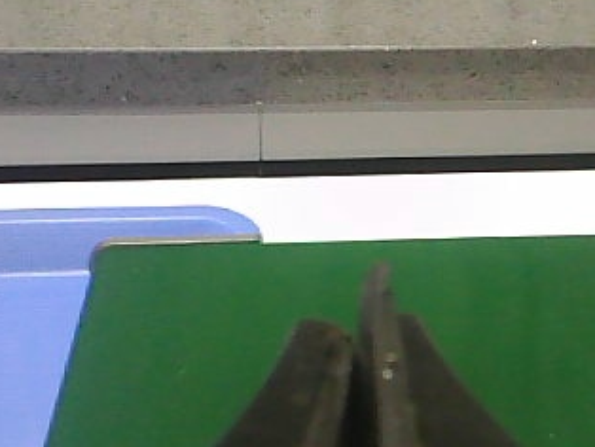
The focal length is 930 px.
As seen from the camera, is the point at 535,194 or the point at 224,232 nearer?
the point at 224,232

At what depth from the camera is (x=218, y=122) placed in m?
0.61

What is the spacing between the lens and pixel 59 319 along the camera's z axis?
502 millimetres

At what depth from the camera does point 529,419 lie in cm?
35.2

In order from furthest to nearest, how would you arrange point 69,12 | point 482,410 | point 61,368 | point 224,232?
point 69,12
point 224,232
point 61,368
point 482,410

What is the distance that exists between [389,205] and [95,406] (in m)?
0.28

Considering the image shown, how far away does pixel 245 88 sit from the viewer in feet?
1.93

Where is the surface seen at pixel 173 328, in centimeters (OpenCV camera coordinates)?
(-5.2, 4.4, 39.8)

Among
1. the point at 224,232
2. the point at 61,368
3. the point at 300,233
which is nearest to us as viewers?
the point at 61,368

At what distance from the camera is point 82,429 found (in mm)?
353

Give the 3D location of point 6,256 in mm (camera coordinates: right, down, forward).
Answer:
(-161, 18, 533)

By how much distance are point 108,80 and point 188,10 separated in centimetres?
8.4

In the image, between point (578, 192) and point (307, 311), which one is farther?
point (578, 192)

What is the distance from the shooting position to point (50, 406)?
1.479 ft

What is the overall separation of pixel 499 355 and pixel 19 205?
1.124 ft

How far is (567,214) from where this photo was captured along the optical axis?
1.913 ft

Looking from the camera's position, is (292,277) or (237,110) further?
(237,110)

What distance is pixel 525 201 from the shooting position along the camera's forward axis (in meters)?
0.60

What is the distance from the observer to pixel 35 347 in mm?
484

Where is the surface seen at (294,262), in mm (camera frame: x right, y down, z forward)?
(-1, 18, 436)

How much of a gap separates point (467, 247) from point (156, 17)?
28.9 centimetres

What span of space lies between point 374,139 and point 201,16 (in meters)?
0.14

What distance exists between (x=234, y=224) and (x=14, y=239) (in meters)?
0.12
